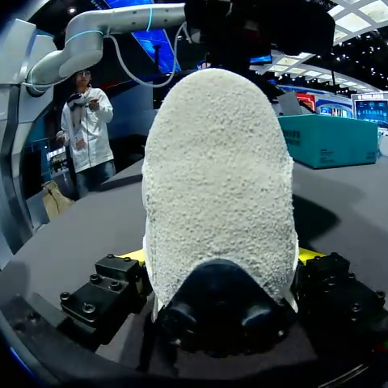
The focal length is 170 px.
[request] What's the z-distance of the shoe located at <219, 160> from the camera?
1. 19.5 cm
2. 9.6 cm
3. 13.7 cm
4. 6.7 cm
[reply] 4. 6.7 cm
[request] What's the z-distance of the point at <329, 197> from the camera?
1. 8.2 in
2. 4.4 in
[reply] 1. 8.2 in
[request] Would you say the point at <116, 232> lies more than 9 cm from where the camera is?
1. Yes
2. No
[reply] 1. Yes
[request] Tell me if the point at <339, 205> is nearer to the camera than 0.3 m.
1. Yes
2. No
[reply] 1. Yes
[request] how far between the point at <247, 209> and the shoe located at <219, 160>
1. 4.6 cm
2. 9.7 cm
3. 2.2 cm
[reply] 3. 2.2 cm
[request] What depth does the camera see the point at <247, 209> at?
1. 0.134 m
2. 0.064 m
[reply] 2. 0.064 m
